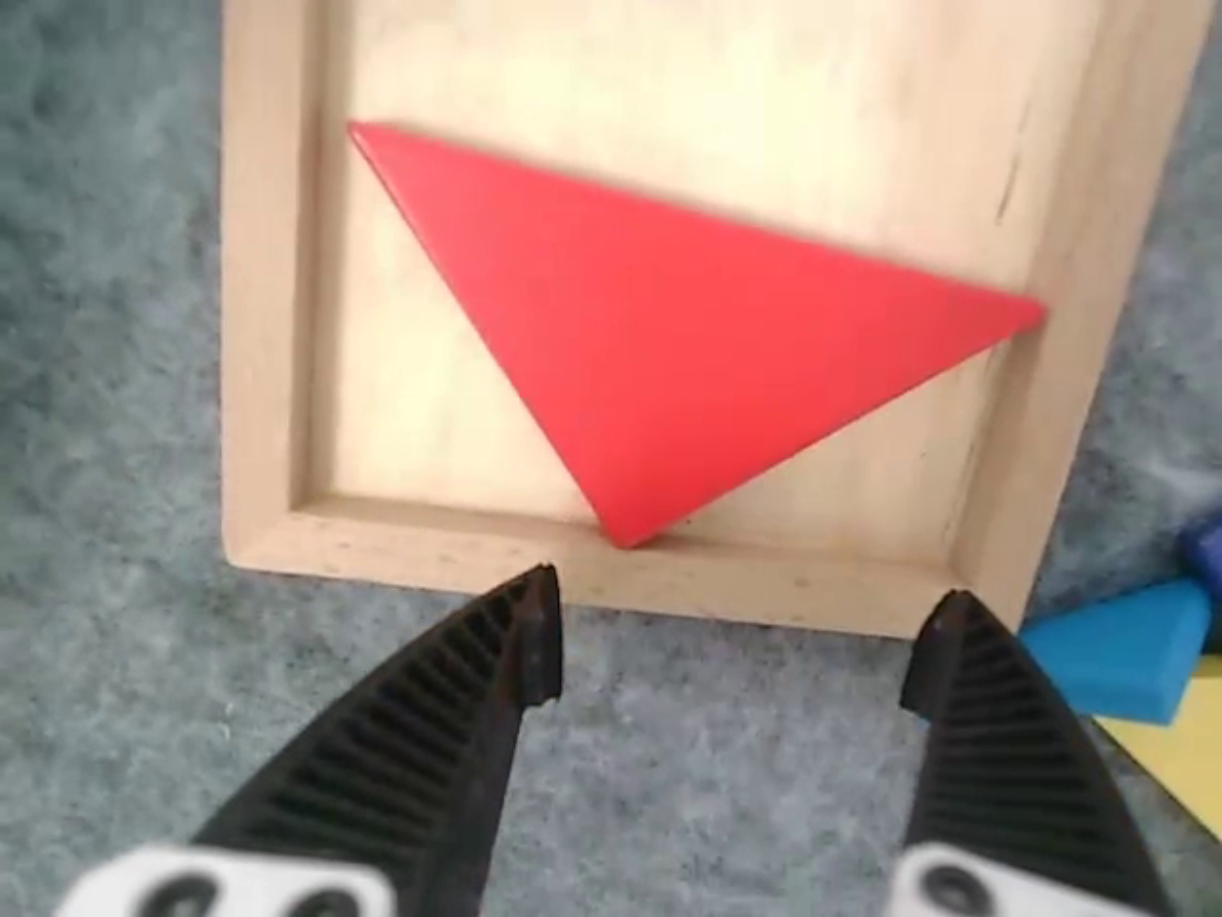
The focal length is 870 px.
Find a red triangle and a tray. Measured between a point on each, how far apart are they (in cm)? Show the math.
Red triangle: pixel (669, 363), depth ≈ 12.3 cm
Tray: pixel (268, 287), depth ≈ 11.8 cm
Offset in the image plane ≈ 5.6 cm
Depth offset = 12.3 - 11.8 = 0.5 cm
Distance = √(offset in the image plane² + depth offset²) = √(5.6² + 0.5²) = 5.6 cm
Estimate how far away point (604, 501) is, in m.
0.127
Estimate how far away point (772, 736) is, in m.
0.148
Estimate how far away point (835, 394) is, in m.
0.124
